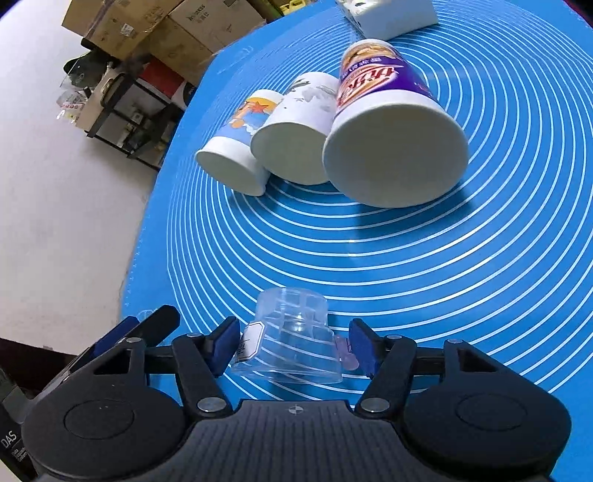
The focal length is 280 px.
Operator: Give an estimate of the distance between the spot at (86, 251) and the white cup near (297, 129). Measure in centimetres. A rough figure will do. Leave out the unit.
Robot: 132
Operator: What's the depth of the spot at (156, 210) in this frame? Measure in centimetres. A rough figure will do. Leave out the unit.
Robot: 37
Operator: Estimate depth: the purple cup. Measure in centimetres. A rough figure will do. Leave out the unit.
Robot: 11
